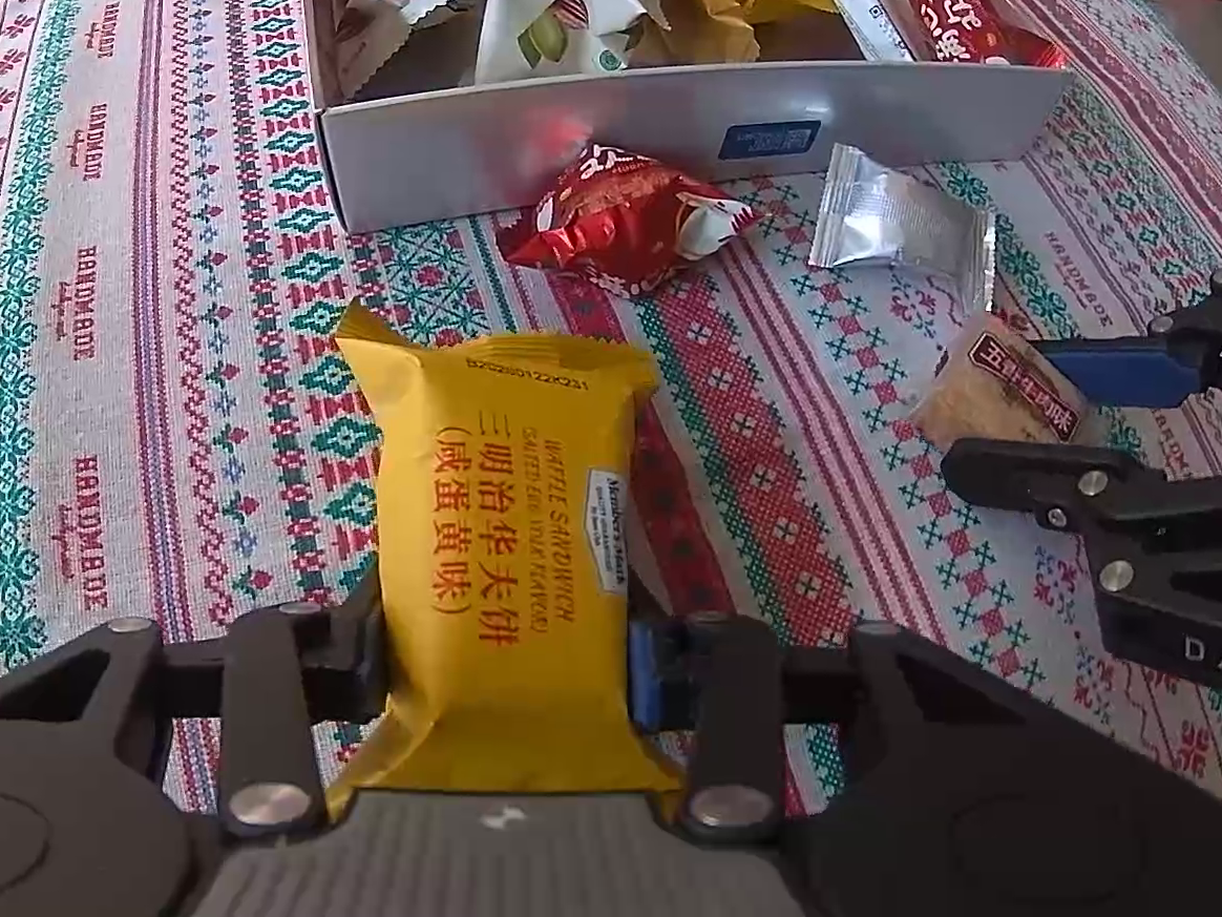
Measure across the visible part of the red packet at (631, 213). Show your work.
Actual size ≈ 3.7 cm
Edges: (609, 291), (648, 156)
Apparent size = √((648 − 609)² + (291 − 156)²) = 141 px
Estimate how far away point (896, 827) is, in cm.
5.1
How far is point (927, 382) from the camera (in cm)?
19.2
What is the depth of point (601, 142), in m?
0.201
